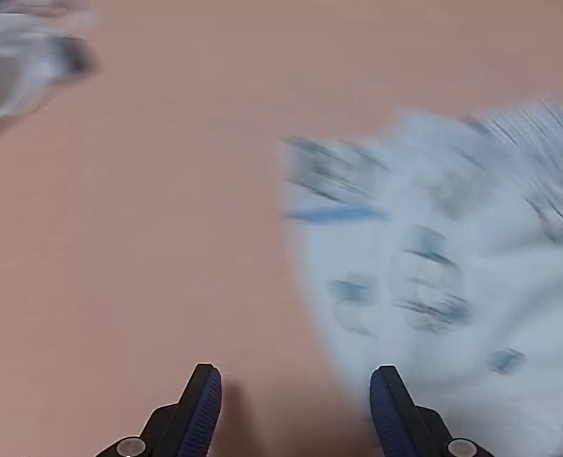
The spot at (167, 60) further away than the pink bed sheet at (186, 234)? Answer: yes
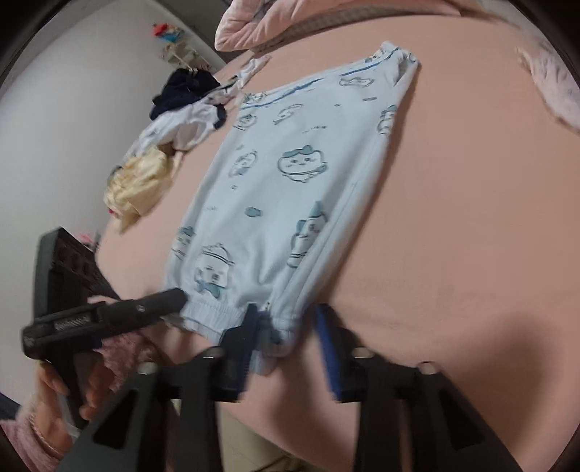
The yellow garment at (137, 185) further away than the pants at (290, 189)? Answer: yes
